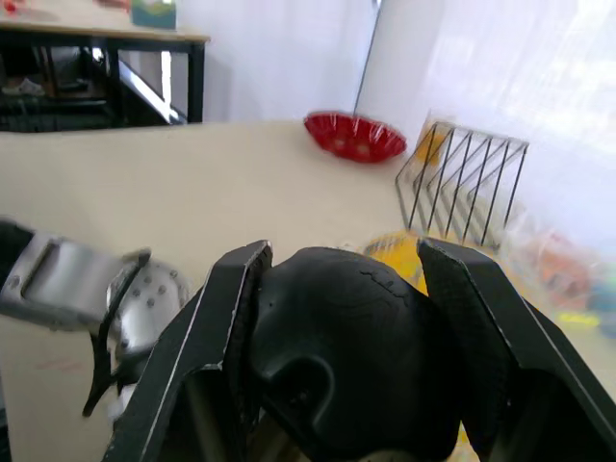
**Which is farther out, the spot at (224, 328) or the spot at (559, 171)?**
spot at (559, 171)

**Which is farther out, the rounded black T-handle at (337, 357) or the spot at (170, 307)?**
spot at (170, 307)

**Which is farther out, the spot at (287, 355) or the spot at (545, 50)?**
spot at (545, 50)

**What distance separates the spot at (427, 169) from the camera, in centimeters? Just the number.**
81.4

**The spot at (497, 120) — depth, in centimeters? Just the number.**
88.7

